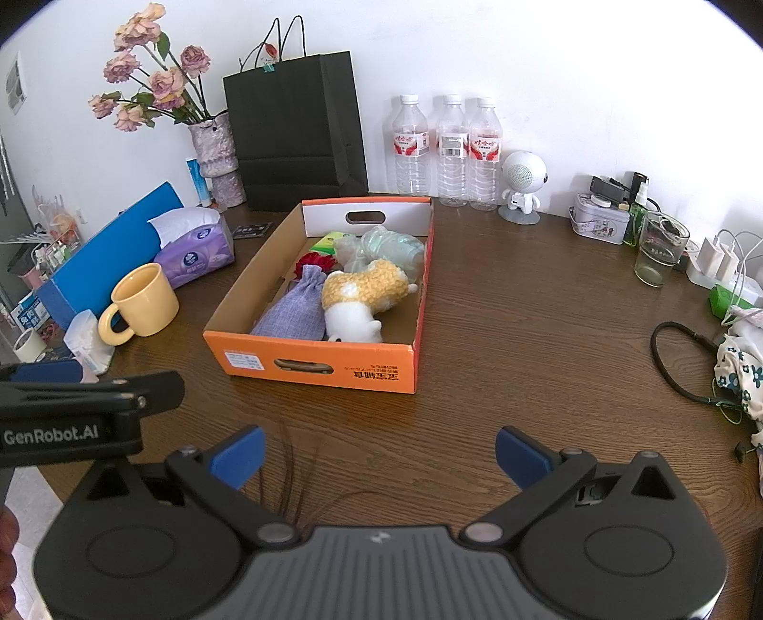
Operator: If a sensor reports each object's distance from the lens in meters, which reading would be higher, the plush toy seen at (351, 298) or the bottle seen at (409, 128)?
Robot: The bottle
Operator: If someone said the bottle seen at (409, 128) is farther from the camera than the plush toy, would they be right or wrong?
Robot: Right
